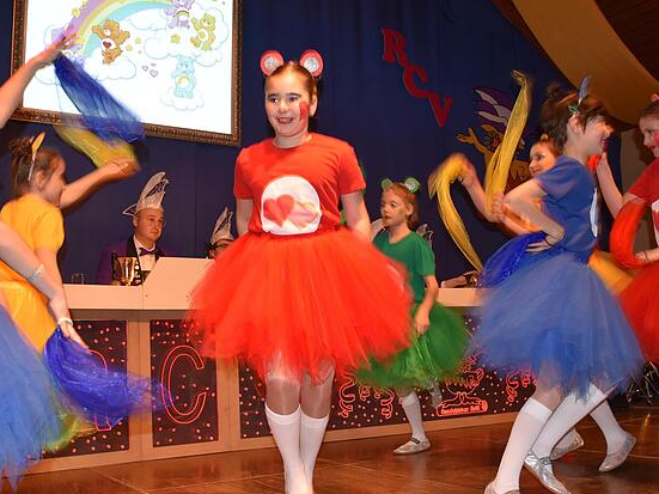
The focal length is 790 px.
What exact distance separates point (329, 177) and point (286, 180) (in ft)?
0.48

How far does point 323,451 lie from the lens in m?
4.09

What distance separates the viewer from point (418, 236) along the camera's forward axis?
4.17 m

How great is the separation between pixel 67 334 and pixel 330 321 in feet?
2.76

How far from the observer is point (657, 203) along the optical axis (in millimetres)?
3310

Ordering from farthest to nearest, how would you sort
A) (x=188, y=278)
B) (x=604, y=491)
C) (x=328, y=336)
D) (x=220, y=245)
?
(x=220, y=245) → (x=188, y=278) → (x=604, y=491) → (x=328, y=336)

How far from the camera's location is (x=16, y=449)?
1.62 metres

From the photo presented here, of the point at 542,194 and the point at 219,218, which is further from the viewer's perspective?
the point at 219,218

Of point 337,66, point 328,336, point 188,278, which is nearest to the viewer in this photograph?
point 328,336

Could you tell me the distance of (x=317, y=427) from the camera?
8.44ft

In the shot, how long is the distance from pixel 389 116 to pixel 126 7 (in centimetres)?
244

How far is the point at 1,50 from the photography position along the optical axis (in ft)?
16.6

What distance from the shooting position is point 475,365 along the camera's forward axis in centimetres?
518

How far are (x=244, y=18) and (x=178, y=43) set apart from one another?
0.70 meters

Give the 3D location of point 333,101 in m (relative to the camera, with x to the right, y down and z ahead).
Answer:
(0.03, -1.20, 6.49)

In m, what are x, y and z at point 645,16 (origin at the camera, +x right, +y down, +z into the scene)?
(2.85, -2.08, 7.16)

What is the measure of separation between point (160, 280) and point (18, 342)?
219 centimetres

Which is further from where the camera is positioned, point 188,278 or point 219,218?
point 219,218

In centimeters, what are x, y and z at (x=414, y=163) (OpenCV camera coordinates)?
(75, -74, 694)

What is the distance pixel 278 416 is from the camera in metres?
2.47

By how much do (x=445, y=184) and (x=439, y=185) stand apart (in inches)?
1.8

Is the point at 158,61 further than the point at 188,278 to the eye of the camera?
Yes

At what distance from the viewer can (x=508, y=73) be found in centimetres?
776
